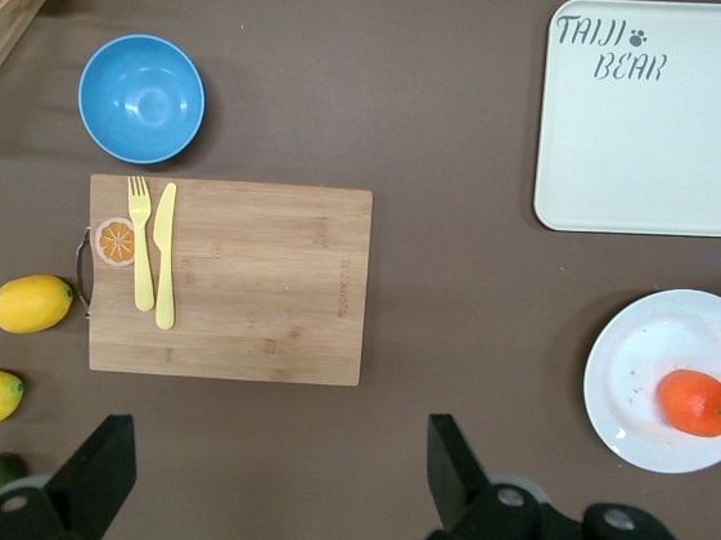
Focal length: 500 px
I need the offset from my fingertips to the cutting board located at x=271, y=257 along my own left/right, up/down and forward/back axes. [millimeters] Answer: left: 40 / up: 0 / forward: 425
